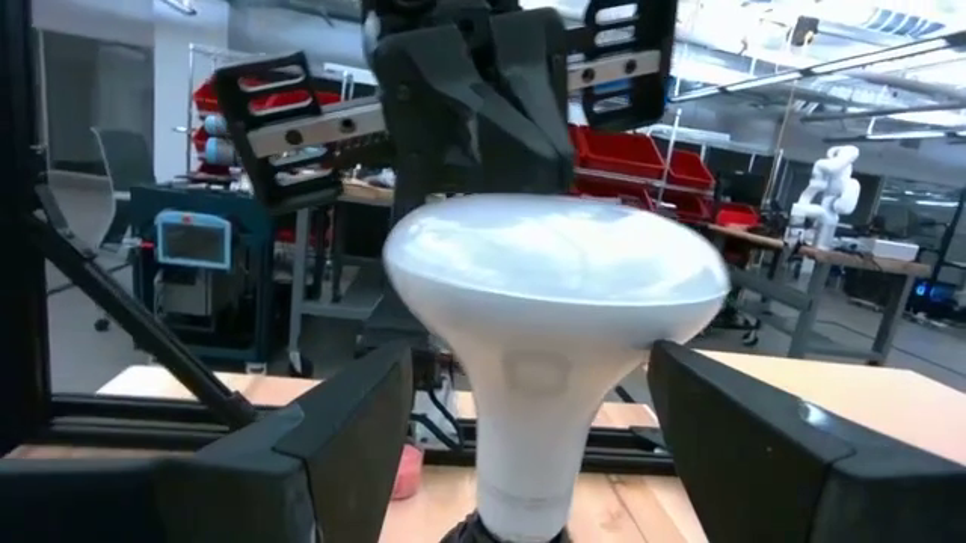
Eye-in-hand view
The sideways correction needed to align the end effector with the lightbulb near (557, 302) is 0.5 cm right.
